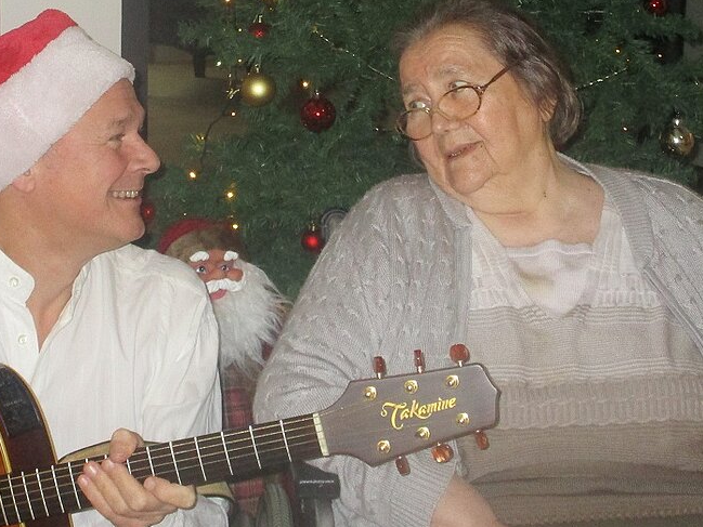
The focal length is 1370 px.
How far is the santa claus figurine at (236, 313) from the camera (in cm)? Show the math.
Edges: (179, 221), (256, 380)
Real span: about 27.2 cm
Apparent span = sqrt((256 - 179)^2 + (380 - 221)^2) = 177 px
Depth = focal length * real span / apparent span = 1370 * 27.2 / 177 = 210.5 cm
